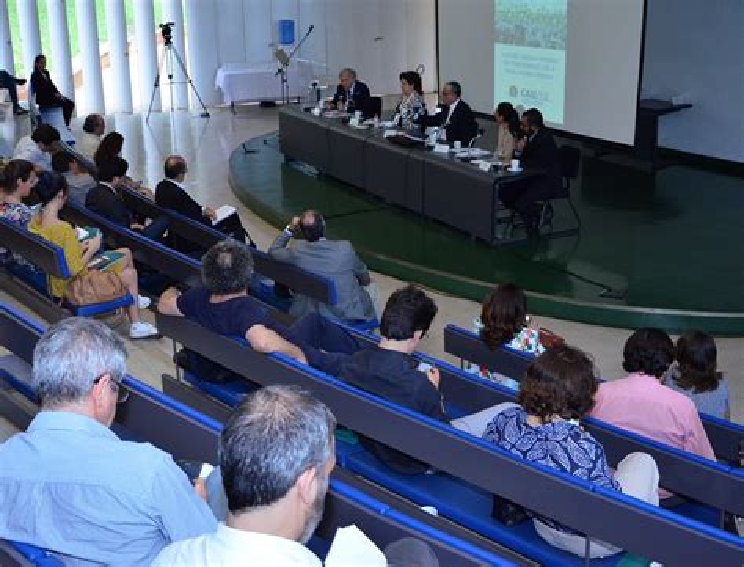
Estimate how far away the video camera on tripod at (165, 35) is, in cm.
1562.9
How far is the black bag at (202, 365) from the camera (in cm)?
478.1
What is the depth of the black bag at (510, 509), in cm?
344.9
